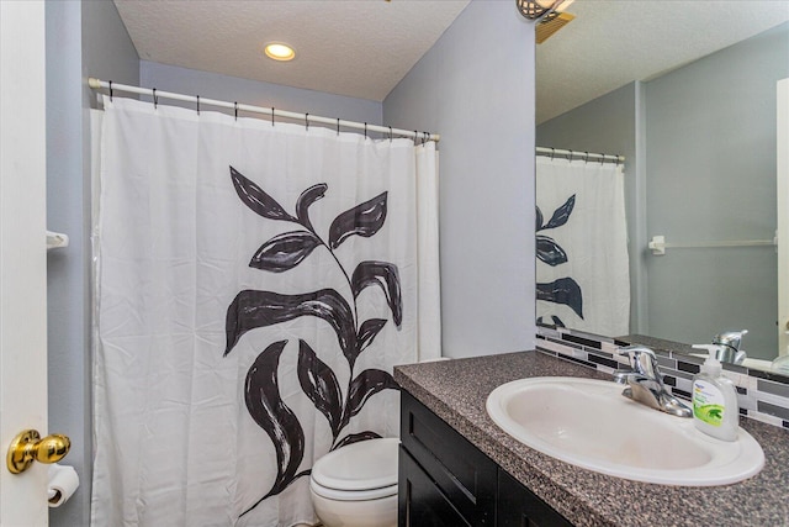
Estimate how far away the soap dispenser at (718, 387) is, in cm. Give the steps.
Endpoints: (712, 344), (716, 439)
Actual size ≈ 18.3 cm
Size in pixels = √((716 - 712)² + (439 - 344)²) = 95 px
Focal length ≈ 370 px
Depth = focal length × actual size / size in pixels = 370 × 18.3 / 95 = 71.3 cm
